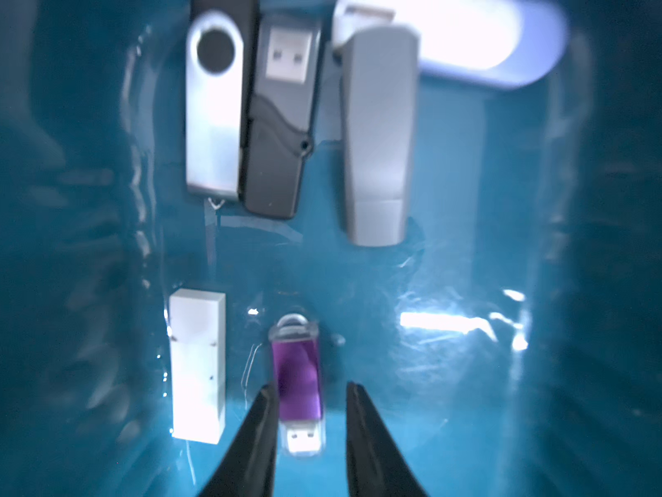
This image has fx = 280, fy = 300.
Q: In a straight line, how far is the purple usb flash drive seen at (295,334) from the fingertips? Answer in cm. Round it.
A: 2
